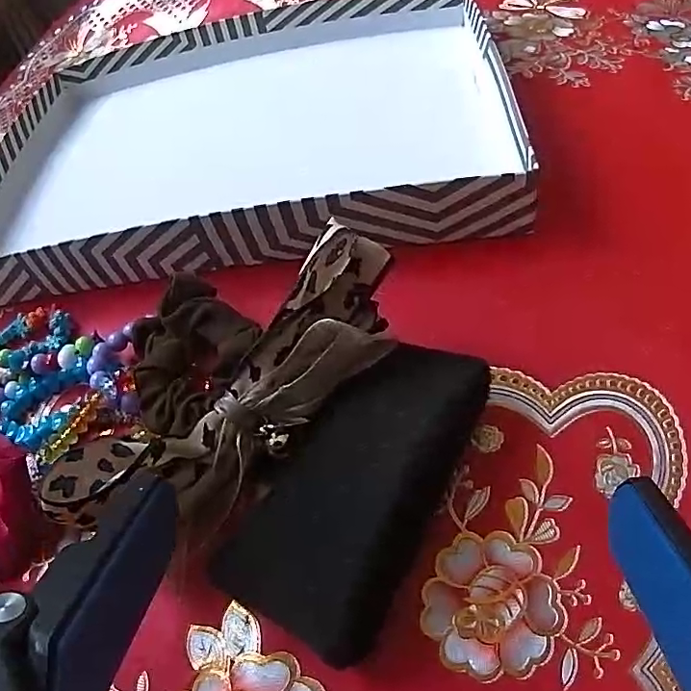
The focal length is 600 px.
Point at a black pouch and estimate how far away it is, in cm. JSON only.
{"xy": [320, 555], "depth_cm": 16.1}
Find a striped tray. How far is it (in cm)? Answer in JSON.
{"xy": [32, 229], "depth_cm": 32.9}
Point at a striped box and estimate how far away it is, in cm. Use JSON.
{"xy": [465, 208], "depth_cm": 24.5}
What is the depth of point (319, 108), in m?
0.348
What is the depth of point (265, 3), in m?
0.454
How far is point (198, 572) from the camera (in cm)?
19.2
